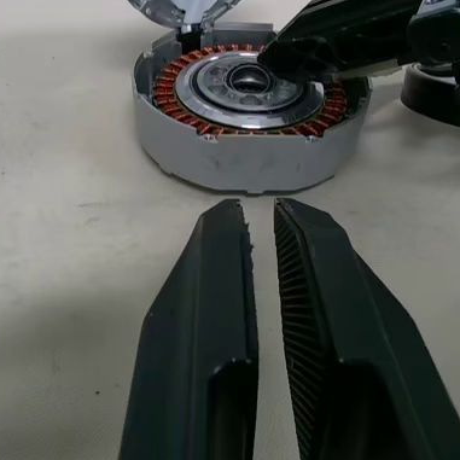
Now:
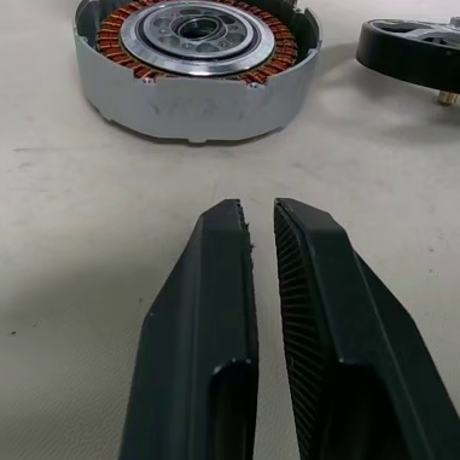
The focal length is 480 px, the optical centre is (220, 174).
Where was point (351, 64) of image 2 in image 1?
[397, 105]
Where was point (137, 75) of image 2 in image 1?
[197, 132]
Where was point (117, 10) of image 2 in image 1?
[169, 64]
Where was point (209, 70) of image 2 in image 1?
[263, 123]
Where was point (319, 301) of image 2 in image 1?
on the gripper
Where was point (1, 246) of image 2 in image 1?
[77, 304]
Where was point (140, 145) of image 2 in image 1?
[198, 197]
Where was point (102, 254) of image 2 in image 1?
hidden
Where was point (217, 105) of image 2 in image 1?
[275, 158]
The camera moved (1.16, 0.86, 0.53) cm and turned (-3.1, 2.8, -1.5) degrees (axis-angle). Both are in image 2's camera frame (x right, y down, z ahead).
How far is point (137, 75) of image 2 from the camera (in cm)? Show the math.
Match in image 1: (197, 132)
Lens distortion: small
Without the rotation = (197, 132) rotated by (3.1, -2.8, 1.5) degrees = (175, 105)
Shift in x = 175 - 137 = 38 px
Pixels from centre = 175 - 220 = -45 px
Depth = (focal length * move right - pixels from centre * move ahead) / shift = (480 * 1.16 - (-45) * 0.53) / 38 = (556.8 - (-23.85)) / 38 = 580.65 / 38 = 15.3 cm
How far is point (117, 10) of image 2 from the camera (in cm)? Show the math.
Match in image 1: (169, 64)
Lens distortion: small
Without the rotation = (169, 64) rotated by (3.1, -2.8, 1.5) degrees = (148, 34)
Shift in x = 148 - 117 = 31 px
Pixels from centre = 148 - 220 = -72 px
Depth = (focal length * move right - pixels from centre * move ahead) / shift = (480 * 1.16 - (-72) * 0.53) / 31 = (556.8 - (-38.16)) / 31 = 594.96 / 31 = 19.2 cm
